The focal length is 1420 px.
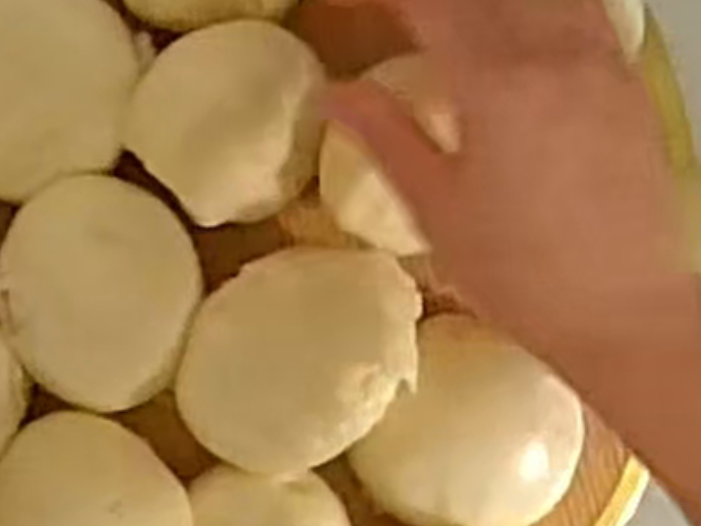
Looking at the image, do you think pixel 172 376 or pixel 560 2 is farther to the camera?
pixel 172 376

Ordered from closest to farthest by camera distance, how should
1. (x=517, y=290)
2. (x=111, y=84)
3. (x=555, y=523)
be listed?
(x=517, y=290), (x=111, y=84), (x=555, y=523)

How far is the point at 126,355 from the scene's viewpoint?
484 mm

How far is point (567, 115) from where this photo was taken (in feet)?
1.29

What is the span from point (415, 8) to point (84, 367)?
0.563ft

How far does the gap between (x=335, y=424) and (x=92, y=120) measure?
0.13 m

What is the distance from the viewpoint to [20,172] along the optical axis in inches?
19.34

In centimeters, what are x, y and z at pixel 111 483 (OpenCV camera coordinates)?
(-8.3, 7.7, 48.8)

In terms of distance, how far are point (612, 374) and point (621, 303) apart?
2.0cm

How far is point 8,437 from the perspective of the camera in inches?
19.03

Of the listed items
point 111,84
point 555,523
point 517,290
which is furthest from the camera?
point 555,523

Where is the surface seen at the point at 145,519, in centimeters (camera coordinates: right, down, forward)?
(-7.1, 8.9, 48.5)

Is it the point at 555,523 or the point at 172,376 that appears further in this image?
the point at 555,523

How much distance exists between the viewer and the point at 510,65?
39.6cm

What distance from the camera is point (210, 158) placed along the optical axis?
48.0 cm

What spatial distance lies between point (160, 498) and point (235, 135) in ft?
0.43

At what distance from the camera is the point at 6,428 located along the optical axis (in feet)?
1.59

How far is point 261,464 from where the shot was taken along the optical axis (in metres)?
0.49

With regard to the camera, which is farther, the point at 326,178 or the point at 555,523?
the point at 555,523

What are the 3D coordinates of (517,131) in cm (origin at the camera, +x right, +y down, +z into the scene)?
(4.5, -3.6, 39.6)

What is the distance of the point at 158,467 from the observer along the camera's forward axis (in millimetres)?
505

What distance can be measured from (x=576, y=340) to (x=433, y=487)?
0.453 feet

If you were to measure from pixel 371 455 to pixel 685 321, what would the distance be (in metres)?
0.16
